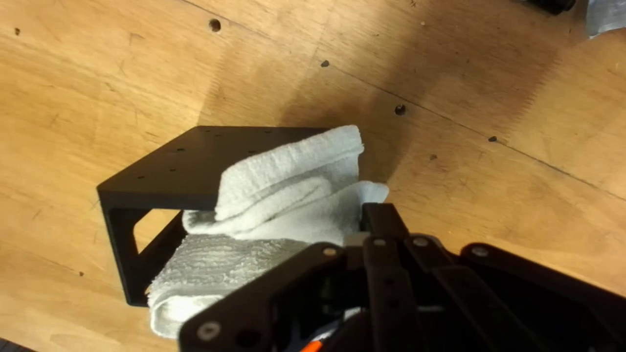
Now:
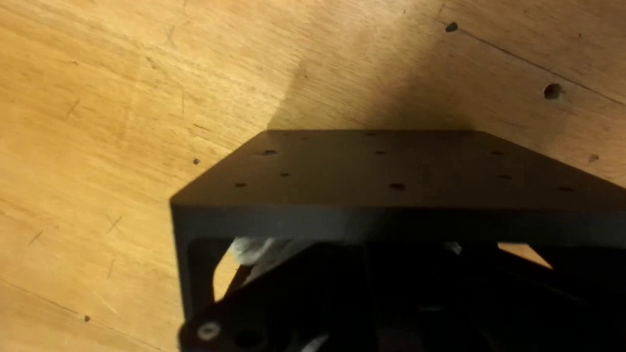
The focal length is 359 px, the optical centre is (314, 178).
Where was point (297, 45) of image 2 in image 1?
[215, 75]
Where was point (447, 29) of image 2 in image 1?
[321, 65]
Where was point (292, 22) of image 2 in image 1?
[210, 58]
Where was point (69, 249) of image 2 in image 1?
[62, 223]
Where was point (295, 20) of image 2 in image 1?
[212, 57]
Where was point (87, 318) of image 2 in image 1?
[81, 273]
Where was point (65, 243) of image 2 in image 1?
[58, 219]
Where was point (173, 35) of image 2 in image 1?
[124, 67]
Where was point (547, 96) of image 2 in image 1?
[397, 113]
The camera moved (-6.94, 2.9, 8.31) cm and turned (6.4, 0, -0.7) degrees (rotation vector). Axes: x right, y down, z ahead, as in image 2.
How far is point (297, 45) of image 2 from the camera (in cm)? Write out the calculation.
In image 1: (215, 75)
Lens distortion: small
With the camera's turn undone = (215, 75) rotated by (-6.4, 0, 0.7) degrees = (218, 116)
Disparity in x = 218 - 297 = -79 px
Pixels from centre = 218 - 314 = -96 px
Depth = (focal length · move right - pixels from centre · move ahead) / disparity = (359 · (-6.94) - (-96) · 8.31) / (-79) = (-2491.46 - (-797.76)) / (-79) = -1693.7 / (-79) = 21.4 cm
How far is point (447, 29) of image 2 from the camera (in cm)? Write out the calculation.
In image 1: (321, 65)
Lens distortion: small
With the camera's turn undone = (321, 65) rotated by (-6.4, 0, 0.7) degrees = (322, 108)
Disparity in x = 322 - 447 = -125 px
Pixels from centre = 322 - 314 = 8 px
Depth = (focal length · move right - pixels from centre · move ahead) / disparity = (359 · (-6.94) - 8 · 8.31) / (-125) = (-2491.46 - 66.48) / (-125) = -2557.94 / (-125) = 20.5 cm
